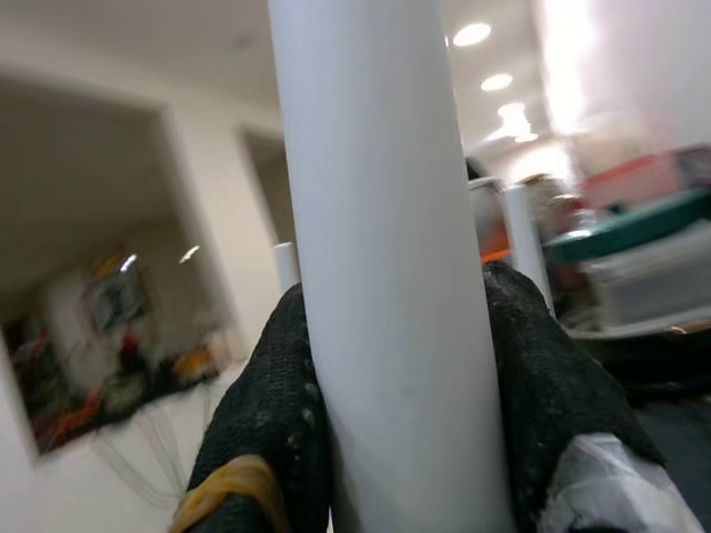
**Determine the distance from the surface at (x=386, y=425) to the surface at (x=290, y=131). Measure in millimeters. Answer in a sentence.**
The surface at (x=386, y=425) and the surface at (x=290, y=131) sit about 45 mm from each other.

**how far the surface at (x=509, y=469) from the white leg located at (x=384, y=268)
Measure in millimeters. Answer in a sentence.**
The Euclidean distance from the surface at (x=509, y=469) to the white leg located at (x=384, y=268) measures 34 mm.

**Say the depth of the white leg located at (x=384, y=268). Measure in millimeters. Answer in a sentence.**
The white leg located at (x=384, y=268) has a depth from the camera of 60 mm.

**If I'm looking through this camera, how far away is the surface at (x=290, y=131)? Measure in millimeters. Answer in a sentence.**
The surface at (x=290, y=131) sits 68 mm from the camera.

